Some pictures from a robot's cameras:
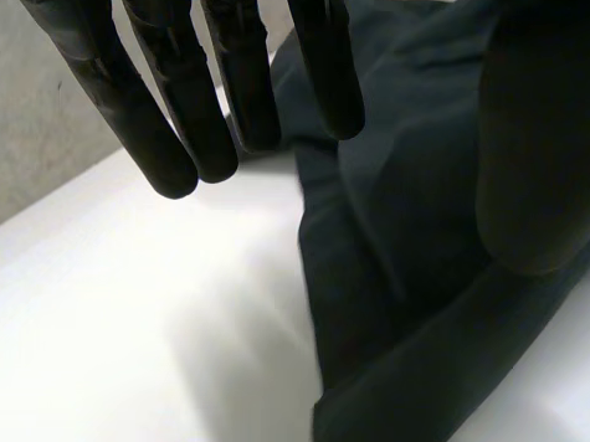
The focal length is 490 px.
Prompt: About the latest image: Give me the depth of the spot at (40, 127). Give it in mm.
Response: Approx. 609 millimeters.

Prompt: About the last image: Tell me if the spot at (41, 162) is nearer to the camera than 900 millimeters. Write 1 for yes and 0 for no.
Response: 1

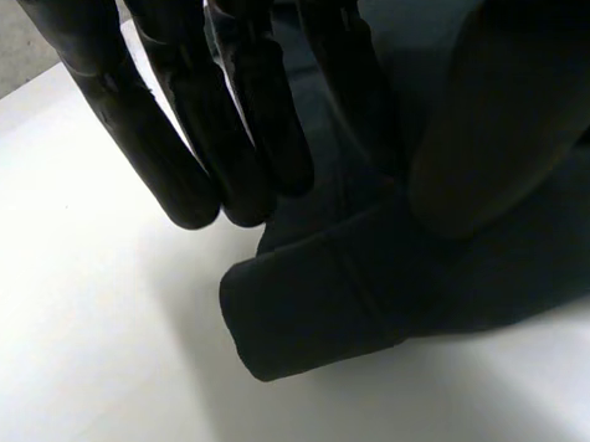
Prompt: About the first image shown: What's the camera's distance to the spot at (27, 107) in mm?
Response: Approx. 597 millimeters.

